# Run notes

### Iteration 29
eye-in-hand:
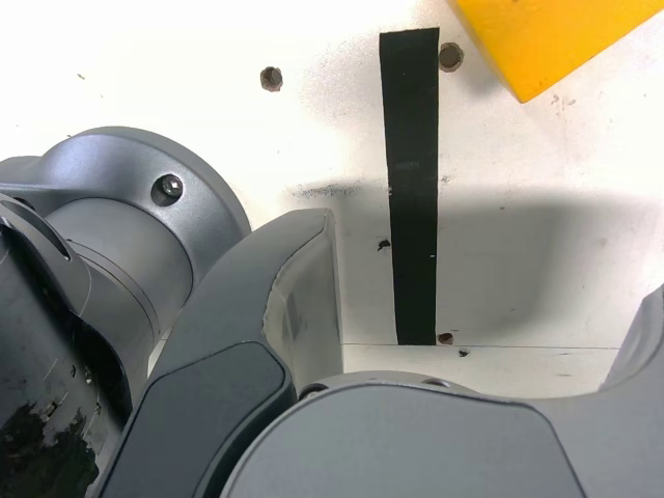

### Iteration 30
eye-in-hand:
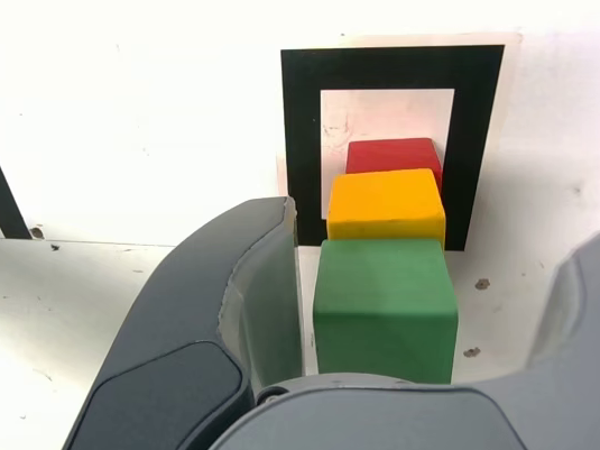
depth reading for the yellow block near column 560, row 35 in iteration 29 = 0.097 m.
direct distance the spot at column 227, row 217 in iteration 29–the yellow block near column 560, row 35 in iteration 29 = 0.134 m.
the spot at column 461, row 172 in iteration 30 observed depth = 0.222 m.
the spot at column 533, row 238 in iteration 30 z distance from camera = 0.235 m.
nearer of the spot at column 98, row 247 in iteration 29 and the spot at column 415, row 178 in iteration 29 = The spot at column 98, row 247 in iteration 29.
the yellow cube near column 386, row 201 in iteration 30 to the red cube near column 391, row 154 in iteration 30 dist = 0.057 m.
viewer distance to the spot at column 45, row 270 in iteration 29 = 0.107 m.
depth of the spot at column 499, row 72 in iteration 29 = 0.104 m.
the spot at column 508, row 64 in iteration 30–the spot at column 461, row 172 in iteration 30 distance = 0.052 m.
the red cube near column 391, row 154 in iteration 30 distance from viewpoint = 0.202 m.
